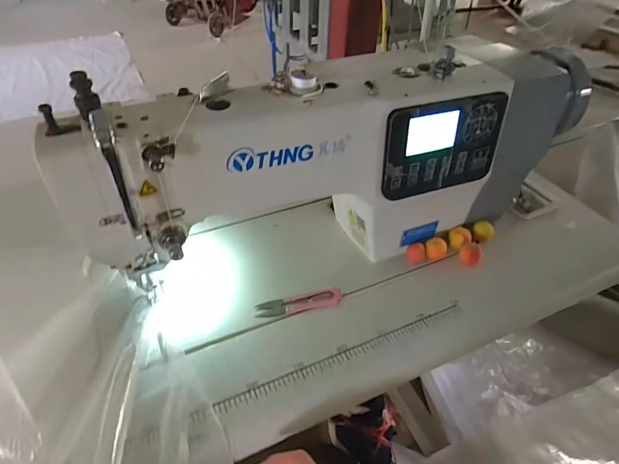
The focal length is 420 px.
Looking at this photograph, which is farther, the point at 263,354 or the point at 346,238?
the point at 346,238

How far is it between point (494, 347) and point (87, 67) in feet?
8.69

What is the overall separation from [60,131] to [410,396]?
96.4cm

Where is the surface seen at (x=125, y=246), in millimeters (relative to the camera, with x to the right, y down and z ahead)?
(-175, 14, 397)

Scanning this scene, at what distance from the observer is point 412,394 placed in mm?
1034

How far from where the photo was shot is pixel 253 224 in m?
0.60

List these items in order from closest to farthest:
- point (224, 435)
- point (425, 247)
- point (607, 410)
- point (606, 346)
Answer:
point (224, 435)
point (425, 247)
point (607, 410)
point (606, 346)

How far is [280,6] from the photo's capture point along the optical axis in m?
1.81

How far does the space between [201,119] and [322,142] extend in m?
0.11

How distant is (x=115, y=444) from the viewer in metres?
0.36

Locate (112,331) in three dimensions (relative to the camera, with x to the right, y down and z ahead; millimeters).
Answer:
(-218, 110, 461)

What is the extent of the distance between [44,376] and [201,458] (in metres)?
0.17

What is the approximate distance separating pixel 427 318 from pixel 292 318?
0.15 m

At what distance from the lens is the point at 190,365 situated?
0.42 meters

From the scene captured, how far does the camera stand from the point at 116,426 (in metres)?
0.37

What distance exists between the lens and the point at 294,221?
59.5 centimetres

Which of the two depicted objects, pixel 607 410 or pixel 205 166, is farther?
pixel 607 410

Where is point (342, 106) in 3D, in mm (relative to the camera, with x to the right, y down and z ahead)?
(32, -119, 394)

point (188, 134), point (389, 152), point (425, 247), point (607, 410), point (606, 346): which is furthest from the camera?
point (606, 346)

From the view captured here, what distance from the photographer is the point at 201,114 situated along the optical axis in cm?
36.2

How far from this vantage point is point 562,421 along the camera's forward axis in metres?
0.70

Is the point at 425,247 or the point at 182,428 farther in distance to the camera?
the point at 425,247

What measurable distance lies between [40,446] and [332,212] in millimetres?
417
